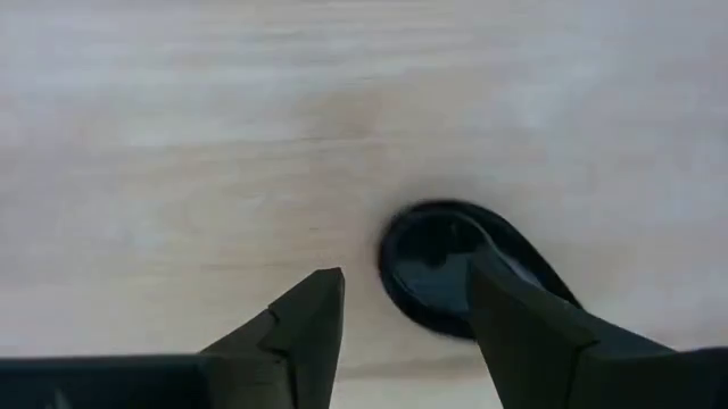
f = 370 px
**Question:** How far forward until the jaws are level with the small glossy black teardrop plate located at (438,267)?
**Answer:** 3.2 centimeters

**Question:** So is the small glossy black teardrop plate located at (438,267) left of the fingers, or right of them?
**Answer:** Right

